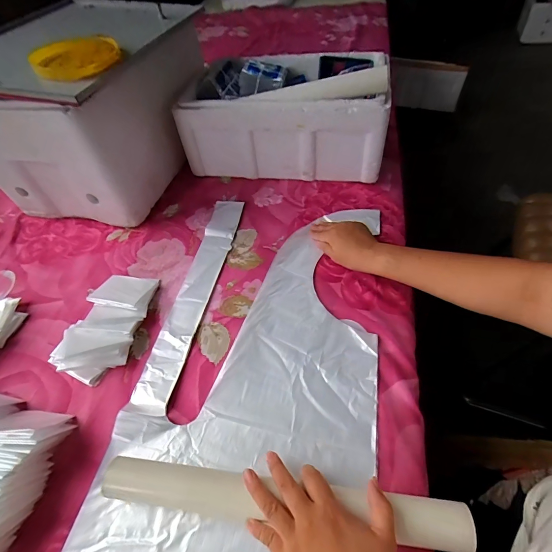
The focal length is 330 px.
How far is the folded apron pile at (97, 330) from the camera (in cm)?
49.4
